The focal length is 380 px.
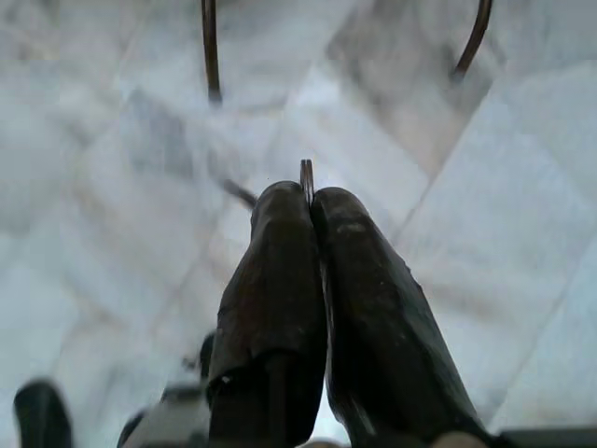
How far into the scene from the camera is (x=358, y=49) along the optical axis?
2.474 ft

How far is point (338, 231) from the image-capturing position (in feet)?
0.250

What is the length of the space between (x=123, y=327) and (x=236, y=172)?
13.31 inches

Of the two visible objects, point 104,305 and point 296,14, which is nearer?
point 104,305

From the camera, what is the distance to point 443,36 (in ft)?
2.516

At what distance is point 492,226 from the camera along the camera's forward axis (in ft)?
2.397

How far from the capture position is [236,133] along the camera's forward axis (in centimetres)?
71.0

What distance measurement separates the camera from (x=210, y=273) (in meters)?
0.675

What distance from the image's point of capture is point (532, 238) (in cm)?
73.5

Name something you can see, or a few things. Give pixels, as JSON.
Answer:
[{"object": "thin metal ring", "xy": [307, 175]}]

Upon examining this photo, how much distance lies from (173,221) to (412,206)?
1.478 feet

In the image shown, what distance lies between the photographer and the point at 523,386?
707 mm

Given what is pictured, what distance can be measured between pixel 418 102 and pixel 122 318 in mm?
688

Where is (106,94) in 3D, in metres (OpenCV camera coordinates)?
(-0.358, -0.233, 0.707)

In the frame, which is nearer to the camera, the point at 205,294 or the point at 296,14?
the point at 205,294

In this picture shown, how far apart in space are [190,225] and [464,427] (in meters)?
0.653

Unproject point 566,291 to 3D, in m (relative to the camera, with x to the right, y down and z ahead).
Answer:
(0.530, 0.143, 0.732)
